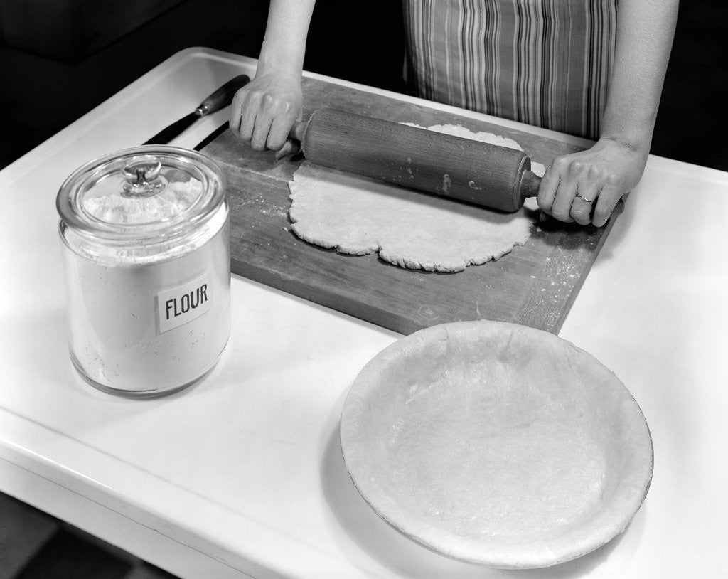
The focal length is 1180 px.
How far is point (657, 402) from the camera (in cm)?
109.2
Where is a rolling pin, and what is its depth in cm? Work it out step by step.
Pixel: (419, 158)
Endpoints: (292, 128), (537, 187)
Span in pixels = √((537 - 292)² + (187 - 128)²) = 252 px
Actual span ≈ 27.2 cm
Distance = focal length · actual span / span in pixels = 1180 · 27.2 / 252 = 127.4 cm
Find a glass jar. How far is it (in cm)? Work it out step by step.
Pixel: (146, 268)
Endpoints: (146, 397), (148, 146)
Span in pixels = √((148 - 146)² + (397 - 146)²) = 251 px
Actual span ≈ 20.8 cm
Distance = focal length · actual span / span in pixels = 1180 · 20.8 / 251 = 97.8 cm
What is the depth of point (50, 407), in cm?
105.6
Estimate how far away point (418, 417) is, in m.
1.029
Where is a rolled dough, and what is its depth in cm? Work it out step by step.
Pixel: (404, 218)
Endpoints: (291, 208), (528, 230)
Span in pixels = √((528 - 291)² + (230 - 208)²) = 238 px
Actual span ≈ 25.4 cm
Distance = focal length · actual span / span in pixels = 1180 · 25.4 / 238 = 125.9 cm
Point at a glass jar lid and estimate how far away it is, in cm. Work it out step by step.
Pixel: (142, 194)
Endpoints: (56, 205), (223, 183)
Span in pixels = √((223 - 56)² + (205 - 183)²) = 168 px
Actual span ≈ 13.9 cm
Distance = focal length · actual span / span in pixels = 1180 · 13.9 / 168 = 97.6 cm
